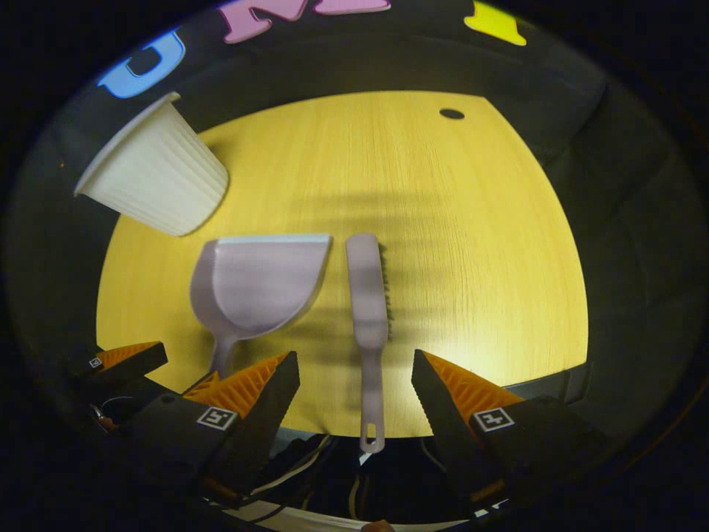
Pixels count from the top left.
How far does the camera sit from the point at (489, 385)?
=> 9.0cm or so.
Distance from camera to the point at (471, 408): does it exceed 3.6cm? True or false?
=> True.
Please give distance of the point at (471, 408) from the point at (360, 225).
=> About 21.2cm apart.
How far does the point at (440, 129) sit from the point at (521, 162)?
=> Somewhere around 12.8cm.
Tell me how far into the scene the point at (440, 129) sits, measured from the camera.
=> Roughly 27.2cm from the viewpoint.
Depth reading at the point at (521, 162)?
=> I'd say 23.6cm.
